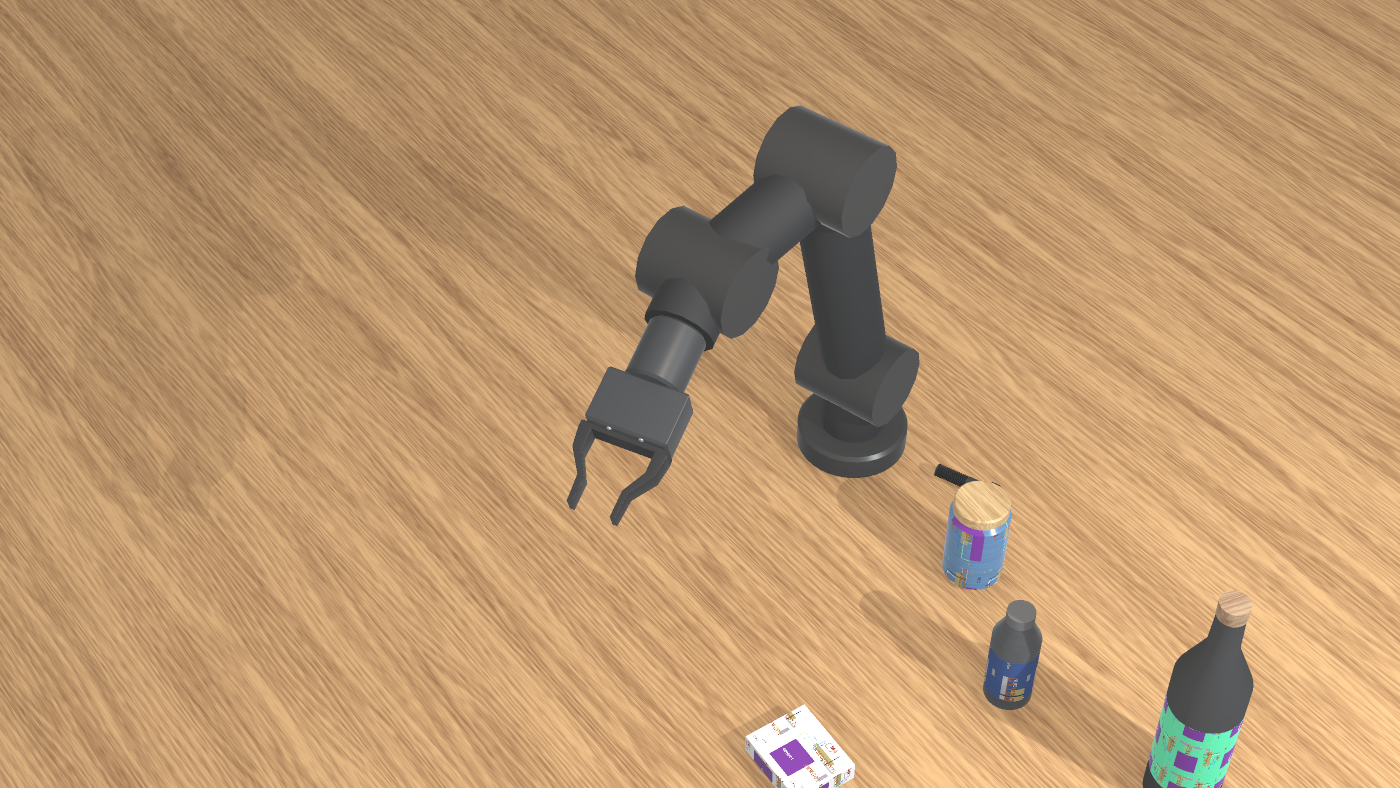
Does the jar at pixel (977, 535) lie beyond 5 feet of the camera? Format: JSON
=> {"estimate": true}
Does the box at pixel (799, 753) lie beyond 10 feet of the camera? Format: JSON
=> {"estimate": false}
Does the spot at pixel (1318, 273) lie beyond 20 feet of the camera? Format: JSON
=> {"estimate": false}
